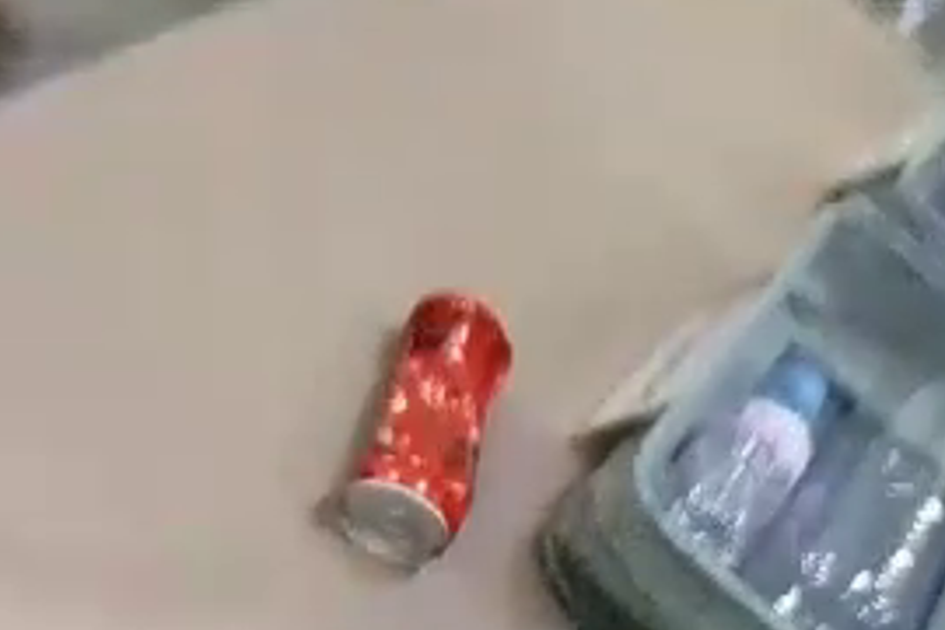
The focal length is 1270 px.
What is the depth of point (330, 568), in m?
0.518
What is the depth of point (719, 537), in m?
0.587
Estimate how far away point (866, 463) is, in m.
0.729
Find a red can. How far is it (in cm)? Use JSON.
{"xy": [407, 502], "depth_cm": 50.0}
